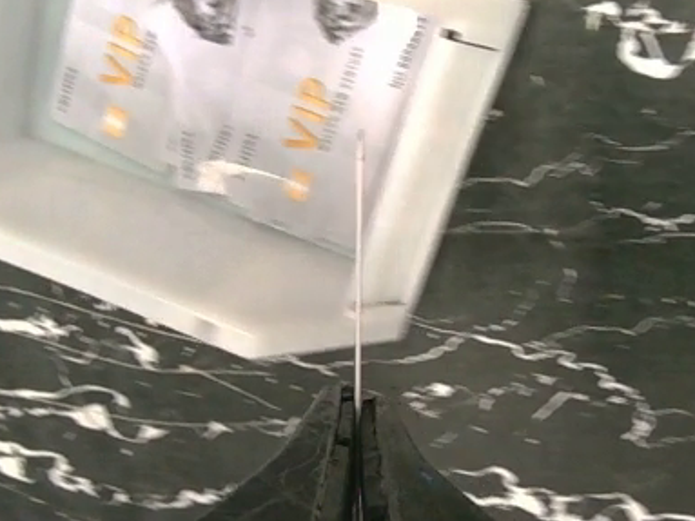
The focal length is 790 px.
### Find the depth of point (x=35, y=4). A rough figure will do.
30 cm

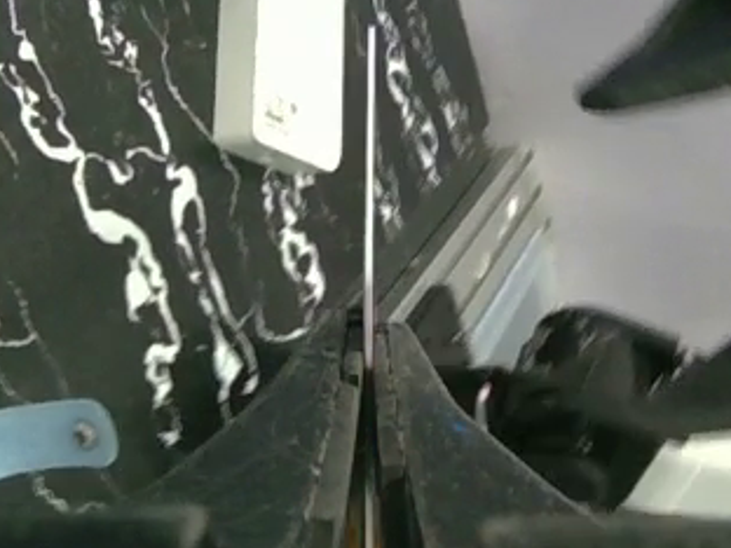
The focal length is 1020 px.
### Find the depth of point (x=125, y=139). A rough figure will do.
39 cm

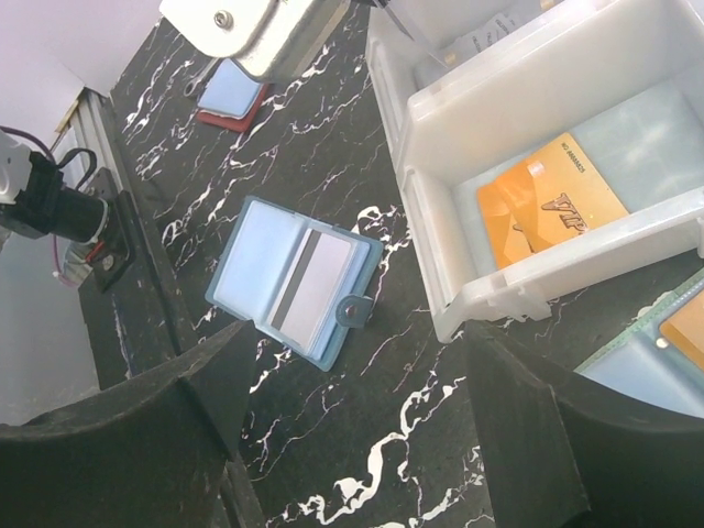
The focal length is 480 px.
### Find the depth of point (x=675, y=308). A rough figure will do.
23 cm

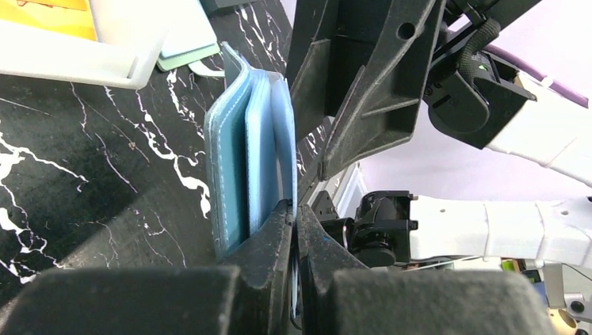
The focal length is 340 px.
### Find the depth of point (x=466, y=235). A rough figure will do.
37 cm

